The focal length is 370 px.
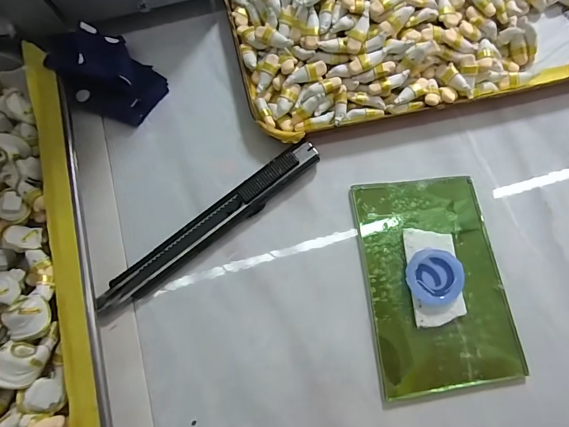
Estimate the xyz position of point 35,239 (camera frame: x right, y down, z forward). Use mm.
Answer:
(-120, 12, 190)

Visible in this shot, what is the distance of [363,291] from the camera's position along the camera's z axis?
18.6 centimetres

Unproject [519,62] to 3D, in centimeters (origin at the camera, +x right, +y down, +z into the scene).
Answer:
(13.4, -8.6, 20.0)

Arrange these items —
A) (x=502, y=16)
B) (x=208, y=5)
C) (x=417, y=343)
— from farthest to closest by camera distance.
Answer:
(x=208, y=5), (x=502, y=16), (x=417, y=343)

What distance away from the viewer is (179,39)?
22.7cm

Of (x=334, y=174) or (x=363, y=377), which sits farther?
(x=334, y=174)

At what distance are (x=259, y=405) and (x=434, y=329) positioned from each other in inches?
3.61

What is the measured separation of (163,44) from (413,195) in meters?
0.170

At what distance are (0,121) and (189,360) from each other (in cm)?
16.1

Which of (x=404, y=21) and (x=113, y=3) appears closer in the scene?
(x=404, y=21)

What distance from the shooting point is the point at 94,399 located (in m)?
0.165

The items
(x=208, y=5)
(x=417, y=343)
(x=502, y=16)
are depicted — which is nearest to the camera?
(x=417, y=343)

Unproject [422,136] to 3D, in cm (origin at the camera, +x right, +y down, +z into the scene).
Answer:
(7.8, -4.3, 20.3)

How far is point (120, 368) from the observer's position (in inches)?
7.40

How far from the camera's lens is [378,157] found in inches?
8.00

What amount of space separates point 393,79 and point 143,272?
0.531ft

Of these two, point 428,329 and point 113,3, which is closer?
point 428,329

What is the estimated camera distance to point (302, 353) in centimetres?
18.1

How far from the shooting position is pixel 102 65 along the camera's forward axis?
0.205m

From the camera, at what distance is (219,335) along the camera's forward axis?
0.620 ft

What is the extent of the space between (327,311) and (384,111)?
110mm

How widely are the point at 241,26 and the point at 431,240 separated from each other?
15.8 centimetres

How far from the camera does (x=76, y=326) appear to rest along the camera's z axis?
172 millimetres
